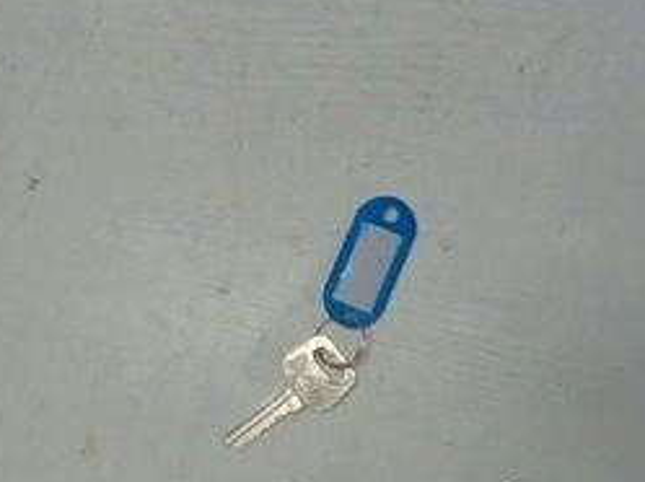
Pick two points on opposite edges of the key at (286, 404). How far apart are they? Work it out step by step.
Actual size ≈ 4.9 cm
Edge pixels: (244, 447), (341, 350)
Size in the image = √((341 - 244)² + (447 - 350)²) = 137 px
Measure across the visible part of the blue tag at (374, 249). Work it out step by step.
Actual size ≈ 5.0 cm
Edge pixels: (342, 326), (397, 197)
Size in the image = √((397 - 342)² + (326 - 197)²) = 140 px
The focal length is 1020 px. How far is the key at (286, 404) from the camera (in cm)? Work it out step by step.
Distance from the camera = focal length × actual size / size in the image = 1020 × 4.9 / 137 = 36.5 cm
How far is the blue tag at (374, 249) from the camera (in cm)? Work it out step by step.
Distance from the camera = focal length × actual size / size in the image = 1020 × 5.0 / 140 = 36.4 cm
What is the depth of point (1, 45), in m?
0.425
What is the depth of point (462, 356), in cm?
35.0
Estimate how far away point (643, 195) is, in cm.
34.0
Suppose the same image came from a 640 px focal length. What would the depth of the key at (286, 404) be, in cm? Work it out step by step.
Distance from the camera = focal length × actual size / size in the image = 640 × 4.9 / 137 = 22.9 cm
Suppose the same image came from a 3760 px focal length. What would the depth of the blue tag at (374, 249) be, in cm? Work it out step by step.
Distance from the camera = focal length × actual size / size in the image = 3760 × 5.0 / 140 = 134.3 cm
